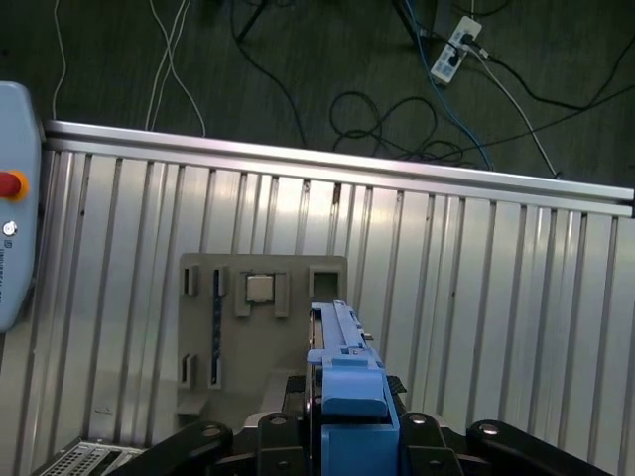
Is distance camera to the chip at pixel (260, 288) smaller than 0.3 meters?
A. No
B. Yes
A
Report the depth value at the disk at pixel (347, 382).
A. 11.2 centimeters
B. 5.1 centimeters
A
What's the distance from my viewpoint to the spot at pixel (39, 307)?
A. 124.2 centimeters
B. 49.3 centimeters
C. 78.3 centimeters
B
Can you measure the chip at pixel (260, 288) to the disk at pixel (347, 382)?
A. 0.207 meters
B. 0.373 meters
B
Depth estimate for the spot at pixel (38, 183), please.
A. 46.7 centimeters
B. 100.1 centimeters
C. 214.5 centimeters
A
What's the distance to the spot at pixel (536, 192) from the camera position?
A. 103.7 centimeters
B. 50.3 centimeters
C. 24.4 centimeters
B
